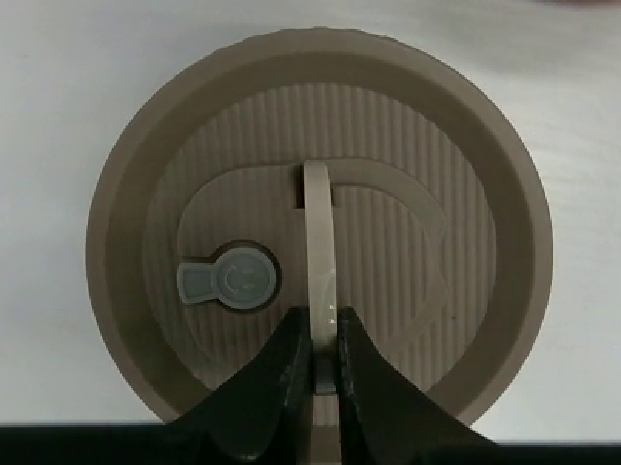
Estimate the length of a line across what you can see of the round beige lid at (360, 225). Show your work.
Physical size ≈ 11.0 cm
Opposite edges: (90, 223), (549, 227)
Apparent size = √((549 - 90)² + (227 - 223)²) = 459 px
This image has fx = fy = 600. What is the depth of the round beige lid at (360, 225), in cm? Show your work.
Distance = focal length · physical size / apparent size = 600 · 11.0 / 459 = 14.4 cm
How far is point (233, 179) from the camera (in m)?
0.147
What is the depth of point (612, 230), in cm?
20.7
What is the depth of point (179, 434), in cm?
3.4
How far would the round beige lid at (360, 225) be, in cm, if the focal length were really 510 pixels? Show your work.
Distance = focal length · physical size / apparent size = 510 · 11.0 / 459 = 12.2 cm
